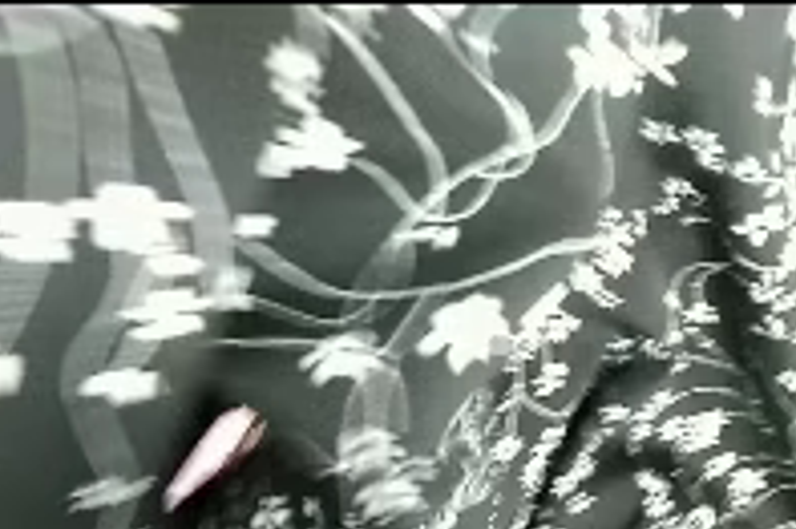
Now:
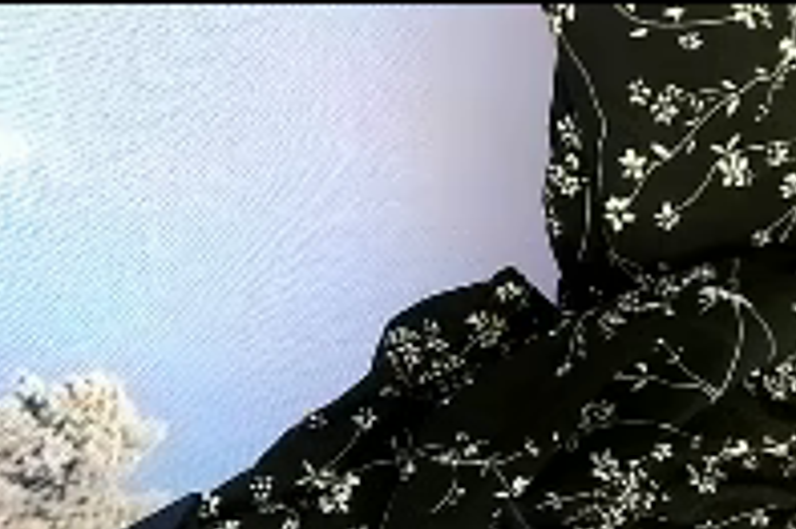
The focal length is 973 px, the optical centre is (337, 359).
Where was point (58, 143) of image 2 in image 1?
out of view
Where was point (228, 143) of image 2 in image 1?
out of view
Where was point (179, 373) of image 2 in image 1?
out of view
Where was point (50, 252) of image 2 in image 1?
out of view
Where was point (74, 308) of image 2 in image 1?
out of view
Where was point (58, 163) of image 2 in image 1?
out of view
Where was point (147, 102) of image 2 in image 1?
out of view
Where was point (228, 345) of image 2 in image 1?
out of view
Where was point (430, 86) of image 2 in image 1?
out of view
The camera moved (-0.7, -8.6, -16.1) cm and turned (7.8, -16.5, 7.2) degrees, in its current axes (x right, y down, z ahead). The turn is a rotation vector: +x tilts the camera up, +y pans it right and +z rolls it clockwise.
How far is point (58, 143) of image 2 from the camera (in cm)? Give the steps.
In image 1: out of view, so can't triangulate
Depth by eye ≈ 23.6 cm
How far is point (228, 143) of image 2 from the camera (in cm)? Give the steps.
In image 1: out of view, so can't triangulate
Depth by eye ≈ 24.9 cm
